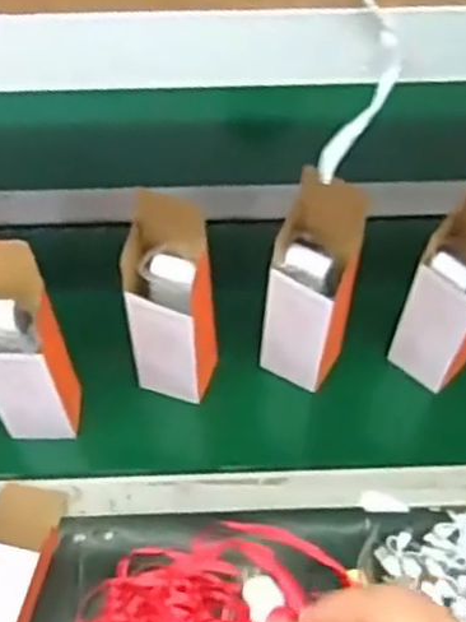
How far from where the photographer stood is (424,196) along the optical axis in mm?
1075

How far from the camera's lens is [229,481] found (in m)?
0.812

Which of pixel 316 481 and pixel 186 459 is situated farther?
pixel 186 459

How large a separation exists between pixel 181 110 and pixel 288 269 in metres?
0.895

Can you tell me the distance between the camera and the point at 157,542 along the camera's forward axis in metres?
0.782

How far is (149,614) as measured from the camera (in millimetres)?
692

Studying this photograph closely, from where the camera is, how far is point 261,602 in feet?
1.196

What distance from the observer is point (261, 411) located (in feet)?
3.056

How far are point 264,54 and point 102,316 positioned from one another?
24.19 inches

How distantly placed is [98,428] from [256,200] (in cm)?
28.3

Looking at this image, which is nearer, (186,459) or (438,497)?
(438,497)

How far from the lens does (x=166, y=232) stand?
741mm

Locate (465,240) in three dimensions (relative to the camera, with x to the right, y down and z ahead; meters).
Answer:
(0.198, -0.059, 0.743)

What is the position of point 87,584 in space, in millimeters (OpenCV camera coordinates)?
(-133, 248, 761)

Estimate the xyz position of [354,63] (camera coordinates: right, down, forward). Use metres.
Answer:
(0.054, -0.109, 0.398)

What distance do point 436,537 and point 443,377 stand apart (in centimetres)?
15.5

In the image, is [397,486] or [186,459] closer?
[397,486]

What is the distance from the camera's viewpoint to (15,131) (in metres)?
1.541

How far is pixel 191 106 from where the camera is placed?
1.569 meters

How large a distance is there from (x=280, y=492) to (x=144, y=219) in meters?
0.282

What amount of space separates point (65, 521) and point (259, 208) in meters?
0.355
